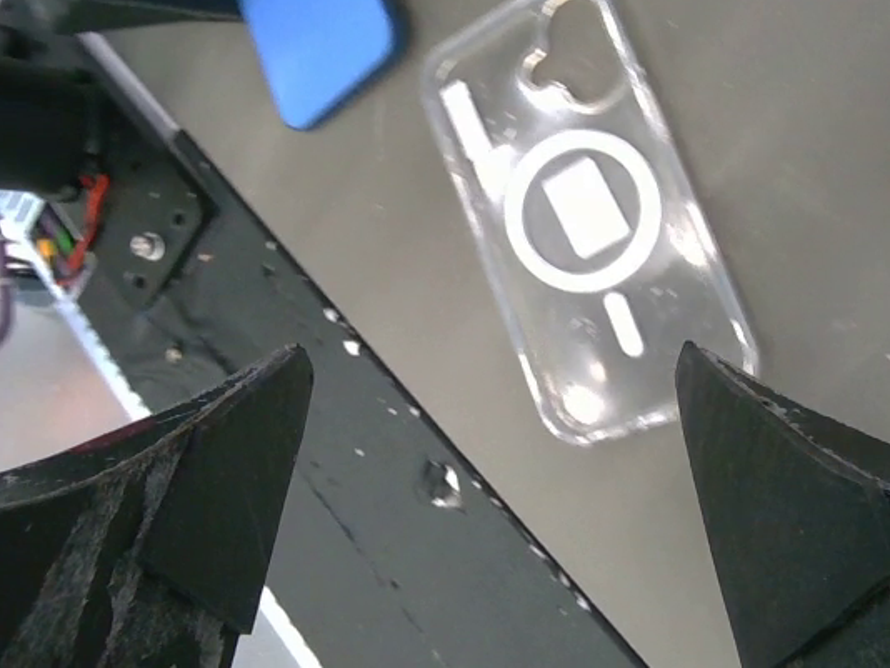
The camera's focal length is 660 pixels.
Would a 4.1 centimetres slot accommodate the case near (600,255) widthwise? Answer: Nope
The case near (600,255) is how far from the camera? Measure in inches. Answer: 9 inches.
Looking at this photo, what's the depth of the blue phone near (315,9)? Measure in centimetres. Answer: The blue phone near (315,9) sits about 26 centimetres away.
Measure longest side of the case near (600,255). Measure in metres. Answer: About 0.16 metres, I think.
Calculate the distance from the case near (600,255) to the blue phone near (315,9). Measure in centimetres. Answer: I'd say 15 centimetres.
